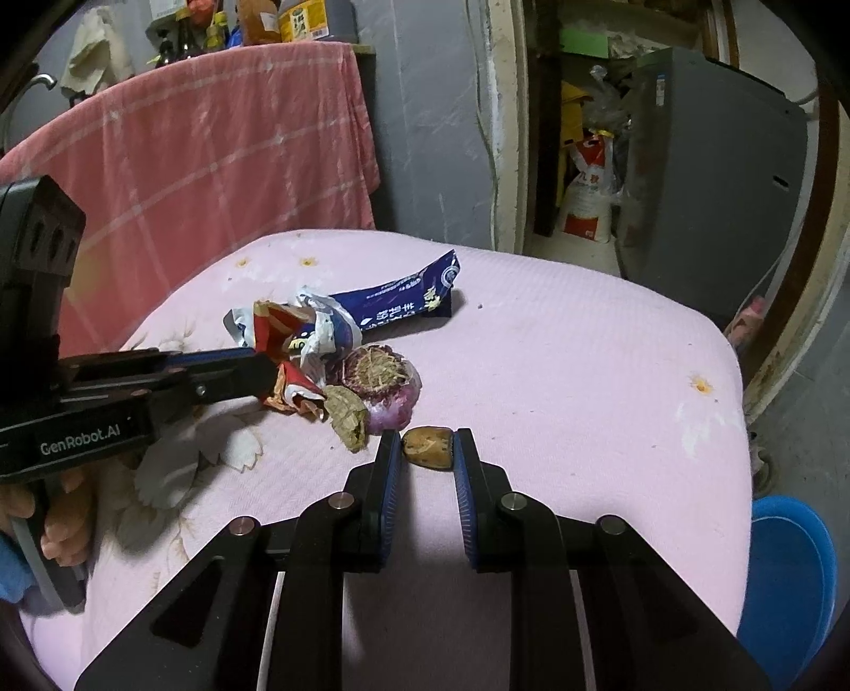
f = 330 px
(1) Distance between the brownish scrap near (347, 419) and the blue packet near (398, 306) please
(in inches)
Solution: They're about 2.8 inches apart.
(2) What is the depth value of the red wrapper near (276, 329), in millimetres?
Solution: It's about 138 millimetres away.
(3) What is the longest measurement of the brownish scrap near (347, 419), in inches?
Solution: Estimated 1.2 inches.
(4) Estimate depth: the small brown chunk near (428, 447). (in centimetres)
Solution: Roughly 11.6 centimetres.
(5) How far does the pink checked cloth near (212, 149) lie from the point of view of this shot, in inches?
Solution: Roughly 9.9 inches.
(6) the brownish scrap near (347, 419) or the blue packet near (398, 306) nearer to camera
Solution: The brownish scrap, I think.
